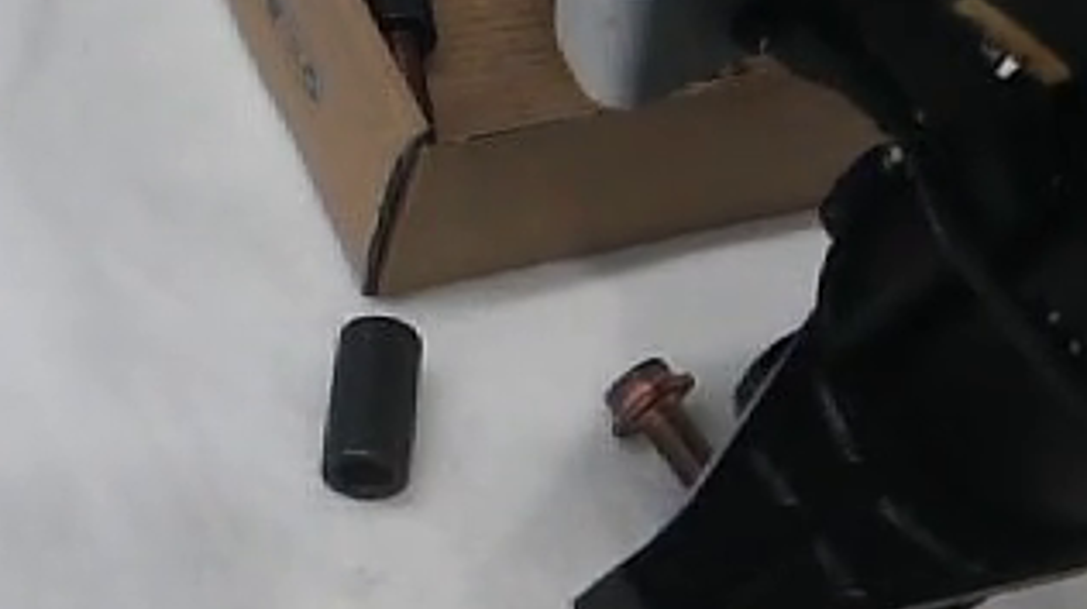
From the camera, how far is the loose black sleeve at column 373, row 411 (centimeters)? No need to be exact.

Approximately 33 cm.

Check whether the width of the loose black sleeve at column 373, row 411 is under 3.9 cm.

yes

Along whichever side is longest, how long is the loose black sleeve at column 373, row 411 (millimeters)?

I'd put the loose black sleeve at column 373, row 411 at 38 mm.

